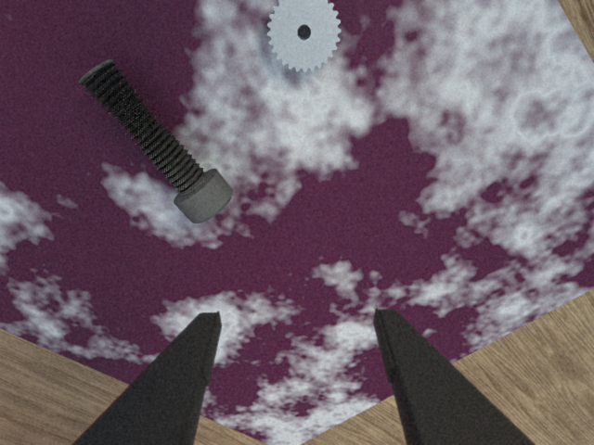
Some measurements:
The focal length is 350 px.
Q: Tell me the distance from the viewpoint to pixel (432, 222). Reply in plain English.
A: The depth is 23.1cm.
Q: What margin of depth does pixel (262, 415) have over the bolt at (161, 146)? Reply in plain English.
A: Looks like 18.1cm.
Q: Work out which of the gear at (308, 46) and pixel (393, 370) is closer to the camera. Reply in plain English.
A: It looks like pixel (393, 370) is nearer.
Q: depth from camera for pixel (95, 104)
Reply in plain English.
A: The depth is 18.9cm.
Q: Of pixel (560, 285) and pixel (224, 36), which sits deeper in the scene? Reply in plain English.
A: pixel (560, 285)
Q: Depth to pixel (17, 385), please. Reply in plain English.
A: It's roughly 33.1cm from the lens.
Q: What's the distance between pixel (560, 285) and the gear at (308, 46)? Reply in plain English.
A: About 25.3cm, straight-line.
Q: Can you measure pixel (262, 415) to the bolt at (161, 146)? Reply in plain English.
A: It comes to 30.4cm.
